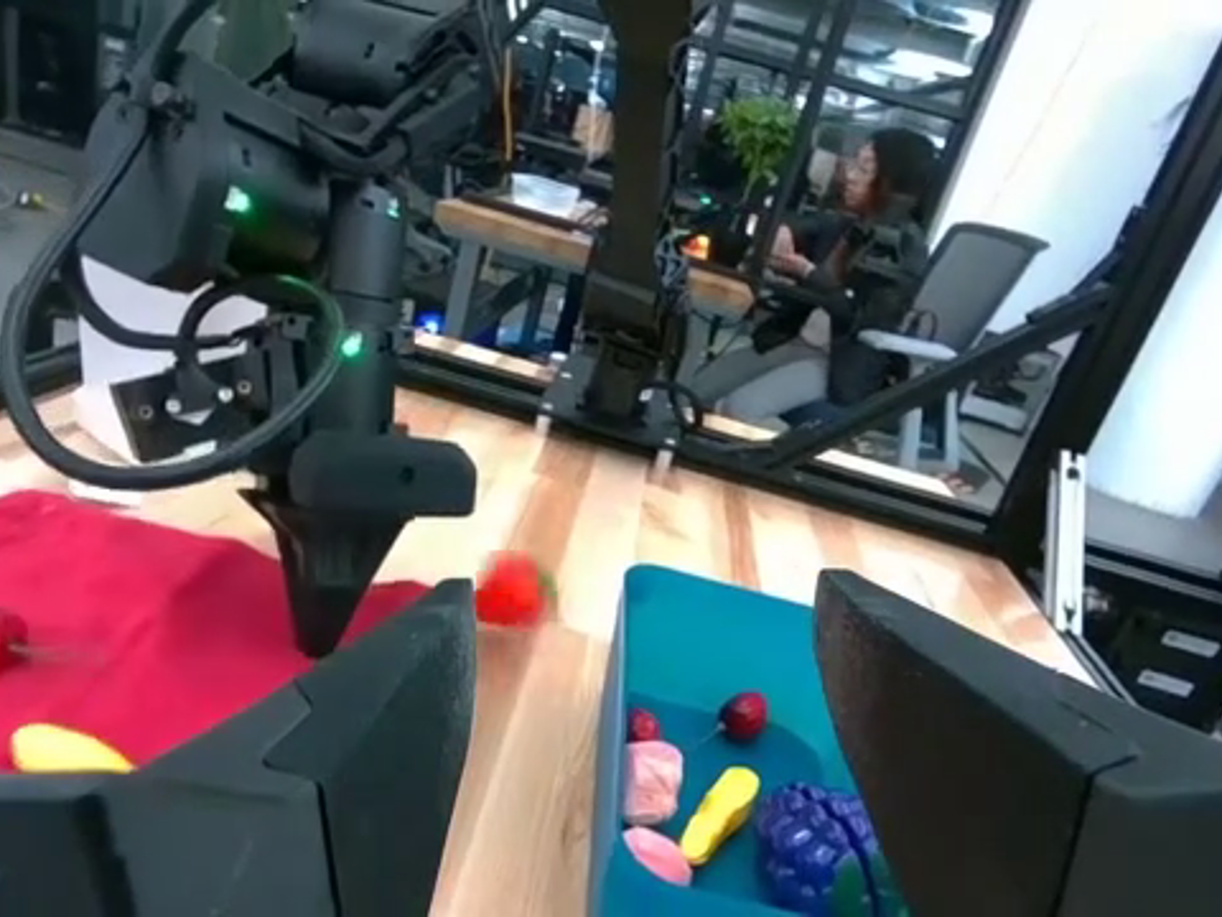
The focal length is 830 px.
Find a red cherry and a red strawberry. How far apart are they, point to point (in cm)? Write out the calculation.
Red cherry: at (742, 714), depth: about 39.5 cm
Red strawberry: at (515, 587), depth: about 44.4 cm
Offset across the image: about 12.4 cm
Depth offset = 44.4 - 39.5 = 4.9 cm
Total distance = sqrt(offset across the image^2 + depth offset^2) = sqrt(12.4^2 + 4.9^2) = 13.3 cm
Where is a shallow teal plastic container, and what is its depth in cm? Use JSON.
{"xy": [714, 640], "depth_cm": 40.7}
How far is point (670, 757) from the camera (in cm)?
33.4
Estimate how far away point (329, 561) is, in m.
0.341
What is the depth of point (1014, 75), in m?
3.739
